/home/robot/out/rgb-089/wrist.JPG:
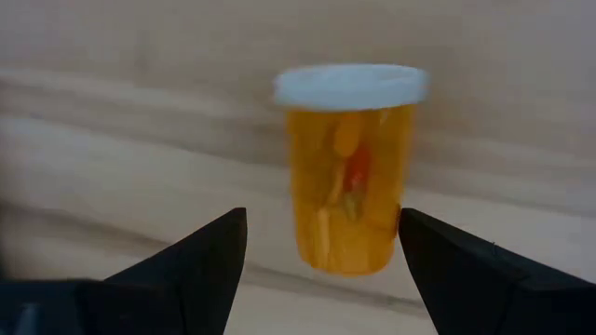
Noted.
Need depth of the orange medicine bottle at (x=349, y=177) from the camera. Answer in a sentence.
The camera is separated from the orange medicine bottle at (x=349, y=177) by 10.9 cm.
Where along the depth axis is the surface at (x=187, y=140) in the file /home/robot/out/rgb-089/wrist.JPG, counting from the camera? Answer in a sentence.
The distance between the camera and the surface at (x=187, y=140) in the file /home/robot/out/rgb-089/wrist.JPG comes out to 13.1 cm.
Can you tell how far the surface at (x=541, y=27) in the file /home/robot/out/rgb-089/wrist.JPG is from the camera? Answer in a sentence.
The z-distance from the camera to the surface at (x=541, y=27) in the file /home/robot/out/rgb-089/wrist.JPG is 10.2 cm.
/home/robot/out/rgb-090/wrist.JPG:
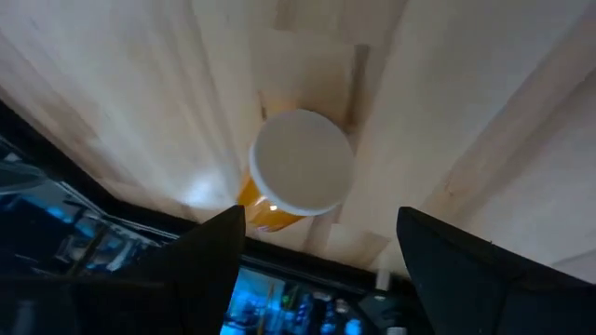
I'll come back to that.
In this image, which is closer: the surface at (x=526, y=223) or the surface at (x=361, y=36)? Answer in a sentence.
Of the surface at (x=526, y=223) and the surface at (x=361, y=36), the one in front from the camera's view is the surface at (x=361, y=36).
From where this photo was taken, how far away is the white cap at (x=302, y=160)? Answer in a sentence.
The scene depth at the white cap at (x=302, y=160) is 11.5 cm.
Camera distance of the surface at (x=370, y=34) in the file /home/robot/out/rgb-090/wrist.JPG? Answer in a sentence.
From the lens, the surface at (x=370, y=34) in the file /home/robot/out/rgb-090/wrist.JPG is about 9.5 cm away.
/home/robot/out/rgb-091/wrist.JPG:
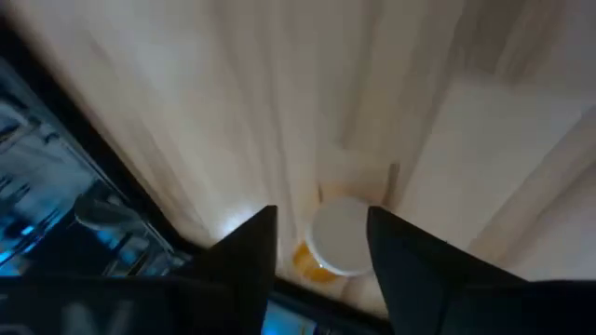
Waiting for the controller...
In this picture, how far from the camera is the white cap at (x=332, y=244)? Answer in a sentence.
The depth of the white cap at (x=332, y=244) is 15.6 cm.
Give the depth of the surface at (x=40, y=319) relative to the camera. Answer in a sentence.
From where the picture was taken, the surface at (x=40, y=319) is about 3.4 cm away.
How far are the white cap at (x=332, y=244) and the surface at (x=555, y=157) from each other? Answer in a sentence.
The vector from the white cap at (x=332, y=244) to the surface at (x=555, y=157) has a length of 9.9 cm.
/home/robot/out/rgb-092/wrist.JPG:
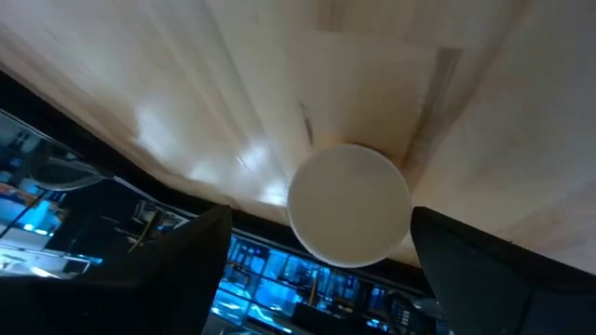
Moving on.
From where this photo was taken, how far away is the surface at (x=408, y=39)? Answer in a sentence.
Looking through the camera, the surface at (x=408, y=39) is about 6.6 cm away.
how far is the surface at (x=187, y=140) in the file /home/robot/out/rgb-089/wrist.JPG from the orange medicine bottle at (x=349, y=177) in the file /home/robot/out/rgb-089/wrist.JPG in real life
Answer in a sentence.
The real-world distance between the orange medicine bottle at (x=349, y=177) in the file /home/robot/out/rgb-089/wrist.JPG and the surface at (x=187, y=140) in the file /home/robot/out/rgb-089/wrist.JPG is approximately 7.2 cm.
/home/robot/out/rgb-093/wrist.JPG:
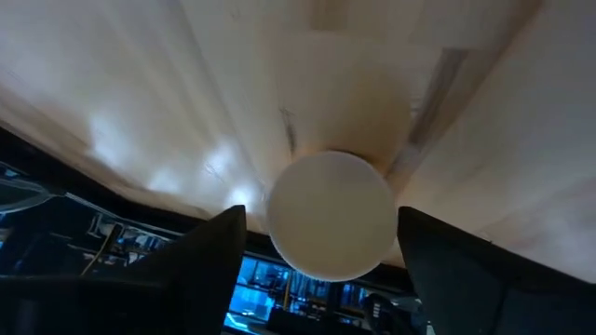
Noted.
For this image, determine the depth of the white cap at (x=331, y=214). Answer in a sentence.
Seen from the camera, the white cap at (x=331, y=214) lies at a depth of 10.1 cm.
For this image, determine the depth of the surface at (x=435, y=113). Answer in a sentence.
The distance between the lens and the surface at (x=435, y=113) is 7.8 cm.
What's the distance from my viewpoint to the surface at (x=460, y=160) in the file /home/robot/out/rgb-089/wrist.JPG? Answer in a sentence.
The surface at (x=460, y=160) in the file /home/robot/out/rgb-089/wrist.JPG appears at a camera distance of 12.2 cm.
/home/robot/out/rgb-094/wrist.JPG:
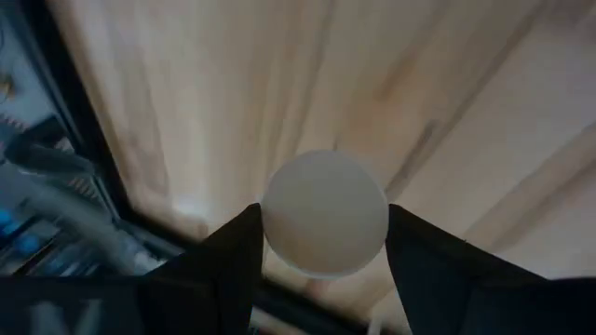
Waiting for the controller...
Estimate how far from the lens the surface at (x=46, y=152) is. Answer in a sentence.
In camera coordinates, the surface at (x=46, y=152) has a depth of 26.9 cm.
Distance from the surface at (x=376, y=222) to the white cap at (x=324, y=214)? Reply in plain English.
Straight-line distance, the white cap at (x=324, y=214) to the surface at (x=376, y=222): 1.8 cm.
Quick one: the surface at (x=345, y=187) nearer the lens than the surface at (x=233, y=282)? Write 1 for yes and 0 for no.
0
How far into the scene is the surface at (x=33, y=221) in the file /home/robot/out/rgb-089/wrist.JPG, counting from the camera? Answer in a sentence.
Judging by eye, the surface at (x=33, y=221) in the file /home/robot/out/rgb-089/wrist.JPG is 15.8 cm from the camera.
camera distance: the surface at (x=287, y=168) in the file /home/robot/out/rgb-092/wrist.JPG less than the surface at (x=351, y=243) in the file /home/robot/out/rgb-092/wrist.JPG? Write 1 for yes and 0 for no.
0
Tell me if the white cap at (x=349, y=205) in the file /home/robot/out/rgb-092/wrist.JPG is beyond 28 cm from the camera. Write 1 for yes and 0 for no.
0
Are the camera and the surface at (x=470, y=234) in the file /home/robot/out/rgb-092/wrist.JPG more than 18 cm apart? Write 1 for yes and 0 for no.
0
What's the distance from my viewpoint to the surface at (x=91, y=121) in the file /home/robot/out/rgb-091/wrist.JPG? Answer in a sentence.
The photo places the surface at (x=91, y=121) in the file /home/robot/out/rgb-091/wrist.JPG at a depth of 23.7 cm.
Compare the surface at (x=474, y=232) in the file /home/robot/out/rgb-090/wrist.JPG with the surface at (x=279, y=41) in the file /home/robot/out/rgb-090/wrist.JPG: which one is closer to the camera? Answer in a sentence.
Of the surface at (x=474, y=232) in the file /home/robot/out/rgb-090/wrist.JPG and the surface at (x=279, y=41) in the file /home/robot/out/rgb-090/wrist.JPG, nearest the camera position is the surface at (x=279, y=41) in the file /home/robot/out/rgb-090/wrist.JPG.
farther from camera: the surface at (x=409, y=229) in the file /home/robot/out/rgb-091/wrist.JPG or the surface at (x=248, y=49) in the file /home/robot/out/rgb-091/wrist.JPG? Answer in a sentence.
Comparing the surface at (x=248, y=49) in the file /home/robot/out/rgb-091/wrist.JPG and the surface at (x=409, y=229) in the file /home/robot/out/rgb-091/wrist.JPG, the more distant object is the surface at (x=248, y=49) in the file /home/robot/out/rgb-091/wrist.JPG.
